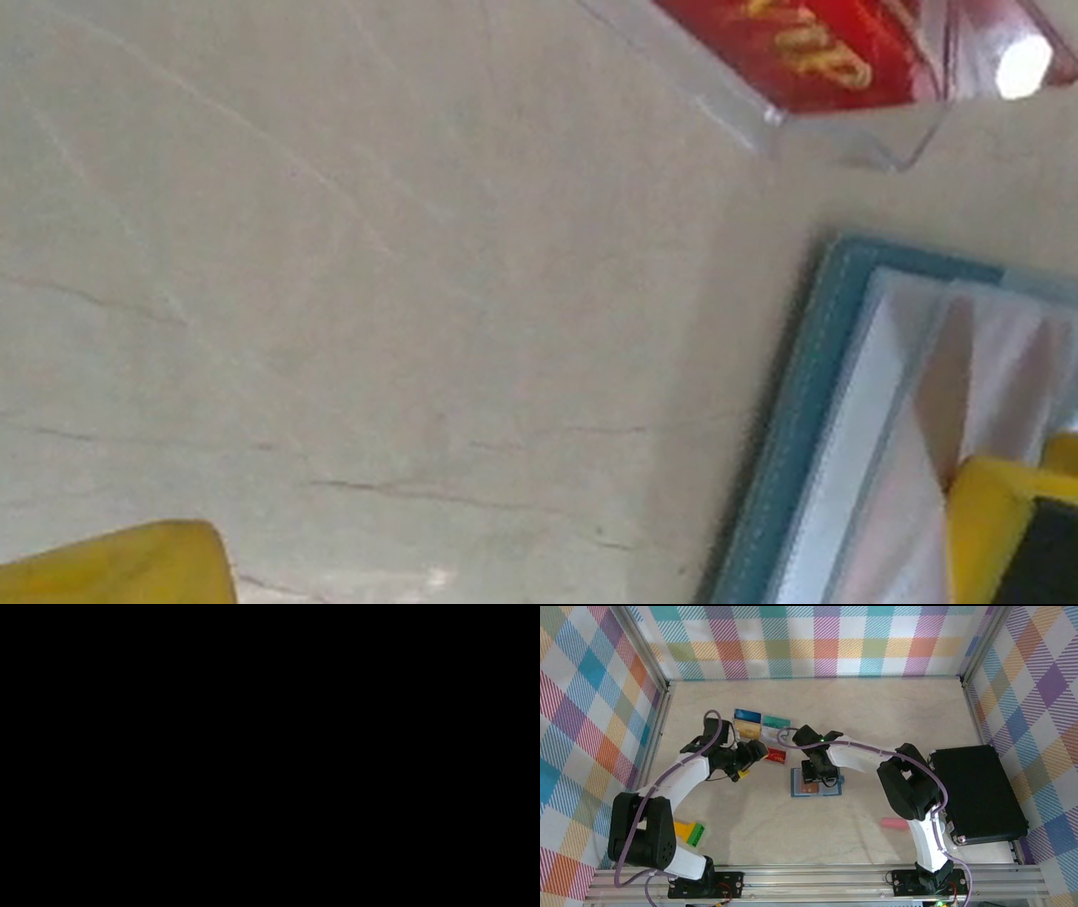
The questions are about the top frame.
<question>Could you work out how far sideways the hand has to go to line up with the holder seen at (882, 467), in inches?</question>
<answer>right by 1.6 in</answer>
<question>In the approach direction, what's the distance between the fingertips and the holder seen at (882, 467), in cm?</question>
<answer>approximately 11.2 cm</answer>
